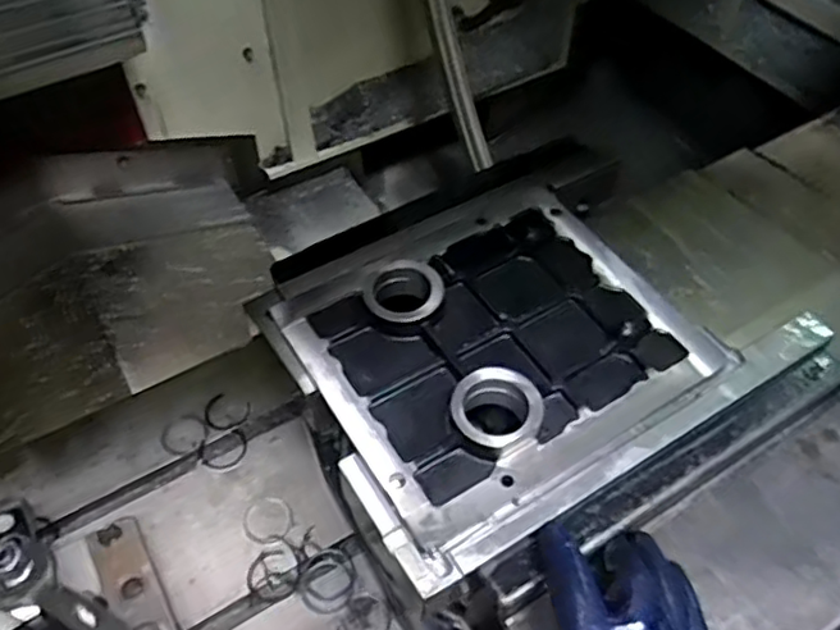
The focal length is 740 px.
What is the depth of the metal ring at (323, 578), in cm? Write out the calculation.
Opposite edges: (326, 549), (326, 614)
Actual size ≈ 5.5 cm
Apparent size = 614 - 549 = 65 px
Distance = focal length * actual size / apparent size = 740 * 5.5 / 65 = 62.6 cm
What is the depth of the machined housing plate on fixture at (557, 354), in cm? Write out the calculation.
Opposite edges: (413, 541), (703, 329)
Actual size ≈ 25.2 cm
Apparent size = sqrt((703 - 413)^2 + (541 - 329)^2) = 359 px
Distance = focal length * actual size / apparent size = 740 * 25.2 / 359 = 51.9 cm
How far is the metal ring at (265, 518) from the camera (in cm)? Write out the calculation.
Opposite edges: (242, 520), (295, 520)
Actual size ≈ 4.6 cm
Apparent size = 295 - 242 = 53 px
Distance = focal length * actual size / apparent size = 740 * 4.6 / 53 = 64.2 cm
